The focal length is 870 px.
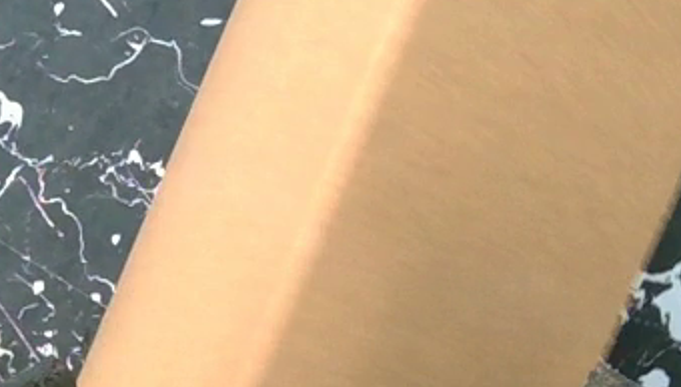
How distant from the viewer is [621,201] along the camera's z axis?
0.141 metres

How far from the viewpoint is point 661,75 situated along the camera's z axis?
14.1cm

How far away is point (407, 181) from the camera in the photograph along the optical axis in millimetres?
131

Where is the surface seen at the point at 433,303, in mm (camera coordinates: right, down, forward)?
(15, 17, 134)

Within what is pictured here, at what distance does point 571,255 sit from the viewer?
0.457ft

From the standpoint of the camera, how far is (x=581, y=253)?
0.458 feet

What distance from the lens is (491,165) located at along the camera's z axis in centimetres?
13.4

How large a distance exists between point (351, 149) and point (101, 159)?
287 millimetres

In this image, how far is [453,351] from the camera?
0.444 feet

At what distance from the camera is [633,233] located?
0.142m

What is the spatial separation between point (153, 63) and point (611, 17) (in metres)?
0.285

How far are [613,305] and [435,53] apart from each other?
0.169ft

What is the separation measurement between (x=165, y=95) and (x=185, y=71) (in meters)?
0.014

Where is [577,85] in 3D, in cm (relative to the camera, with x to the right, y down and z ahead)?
(3.7, -1.6, 13.7)

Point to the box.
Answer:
(407, 255)
